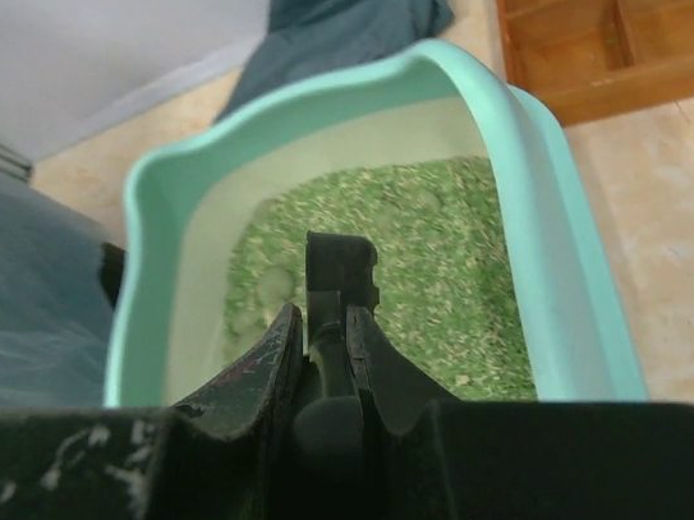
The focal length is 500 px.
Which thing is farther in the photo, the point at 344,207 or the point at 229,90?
the point at 229,90

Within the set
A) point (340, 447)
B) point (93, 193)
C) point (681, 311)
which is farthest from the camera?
point (93, 193)

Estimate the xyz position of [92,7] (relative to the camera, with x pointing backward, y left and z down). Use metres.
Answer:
(-0.577, 0.301, -0.299)

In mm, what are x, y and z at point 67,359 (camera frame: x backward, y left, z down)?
(-342, 192, 68)

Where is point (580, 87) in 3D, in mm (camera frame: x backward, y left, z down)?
(-363, -172, -127)

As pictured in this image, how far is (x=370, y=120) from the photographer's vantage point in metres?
0.391

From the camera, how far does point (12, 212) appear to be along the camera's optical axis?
35.1 centimetres

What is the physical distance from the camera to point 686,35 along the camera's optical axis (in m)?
0.380

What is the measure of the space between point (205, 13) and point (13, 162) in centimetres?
45.7

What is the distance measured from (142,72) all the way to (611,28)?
1.880 feet

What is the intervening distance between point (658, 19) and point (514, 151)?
25.7 cm

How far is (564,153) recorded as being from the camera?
30.2 centimetres

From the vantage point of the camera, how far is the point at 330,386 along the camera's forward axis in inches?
4.13

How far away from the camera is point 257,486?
6.1 cm

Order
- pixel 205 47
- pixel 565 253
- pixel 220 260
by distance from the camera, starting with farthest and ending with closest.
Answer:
pixel 205 47
pixel 220 260
pixel 565 253

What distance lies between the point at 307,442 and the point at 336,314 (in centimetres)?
8.3

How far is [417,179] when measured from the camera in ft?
1.412

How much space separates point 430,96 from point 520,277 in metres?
0.176

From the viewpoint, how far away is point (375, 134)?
0.407m

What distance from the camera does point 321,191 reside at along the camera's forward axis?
45.1 cm

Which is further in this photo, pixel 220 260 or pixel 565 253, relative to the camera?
pixel 220 260

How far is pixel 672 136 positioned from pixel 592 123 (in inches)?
2.26

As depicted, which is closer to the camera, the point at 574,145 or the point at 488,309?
the point at 488,309
